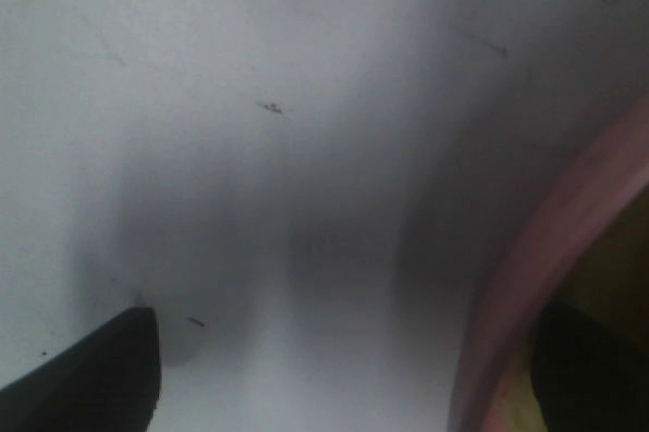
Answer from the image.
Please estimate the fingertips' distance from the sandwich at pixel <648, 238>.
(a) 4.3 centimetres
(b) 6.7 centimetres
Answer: b
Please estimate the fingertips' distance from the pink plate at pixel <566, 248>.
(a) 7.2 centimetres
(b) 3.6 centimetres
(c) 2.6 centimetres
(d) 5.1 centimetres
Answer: d
